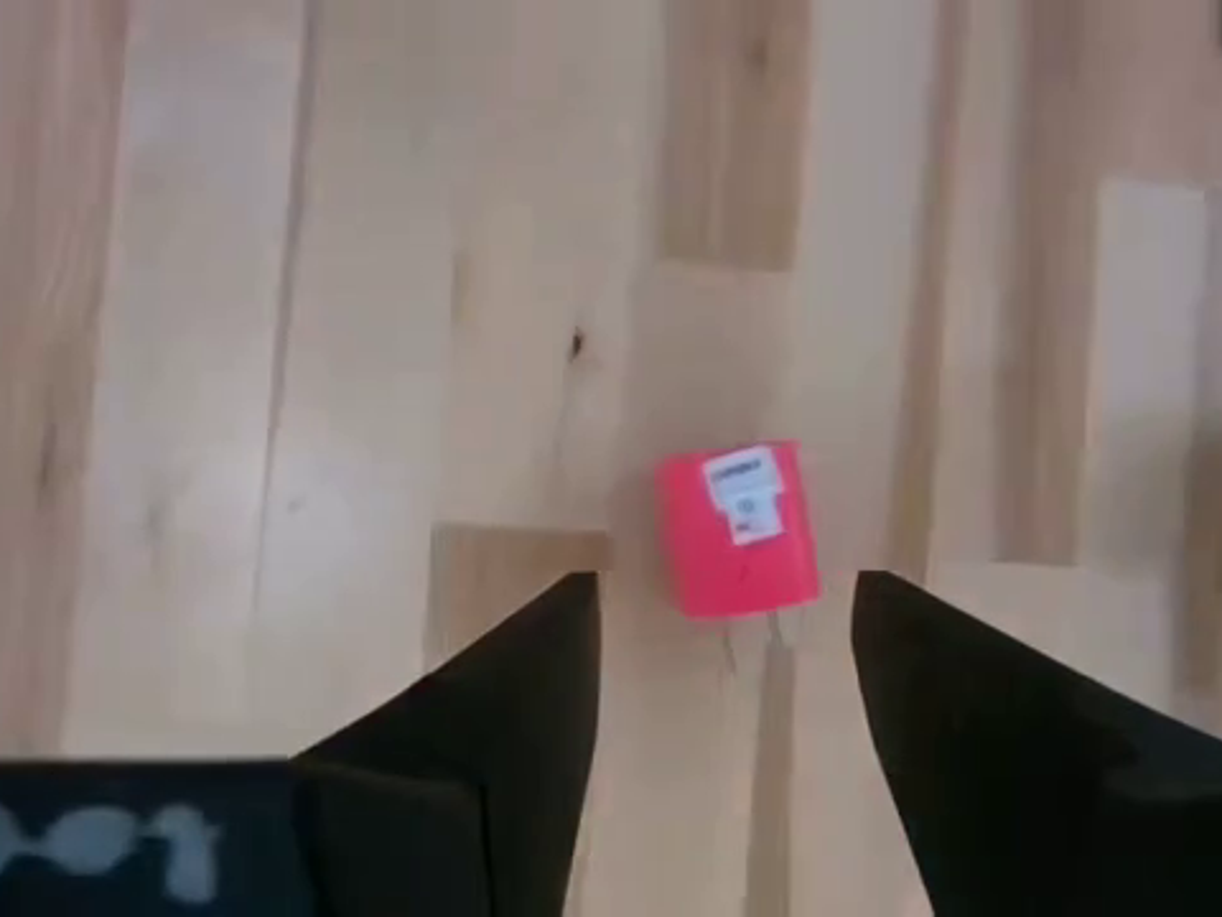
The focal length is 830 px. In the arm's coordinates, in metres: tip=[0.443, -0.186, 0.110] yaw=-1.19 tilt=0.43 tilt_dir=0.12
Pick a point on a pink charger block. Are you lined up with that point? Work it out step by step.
Pink charger block: at (737, 531)
Where the gripper would land: (649, 567)
Offset right in the picture ≈ 0.017 m
Offset up in the picture ≈ 0.010 m
Picture right, in the arm's axes = (cos(yaw), sin(yaw)) = (cos(-1.19), sin(-1.19)) = (0.372, -0.928)
Picture up, in the arm's axes = (-sin(yaw), cos(yaw)) = (0.928, 0.372)
Move = offset right × picture right + offset up × picture up = 0.017 × (0.372, -0.928) + 0.010 × (0.928, 0.372) = (0.016, -0.012) m
Goal = tip + move = (0.443, -0.186) + (0.016, -0.012) = (0.459, -0.198) m
Length of the move = √(0.016² + (-0.012)²) = 0.02000 m
Lined up (within 0.02 m)? 0.02000 ≥ 0.02, so no
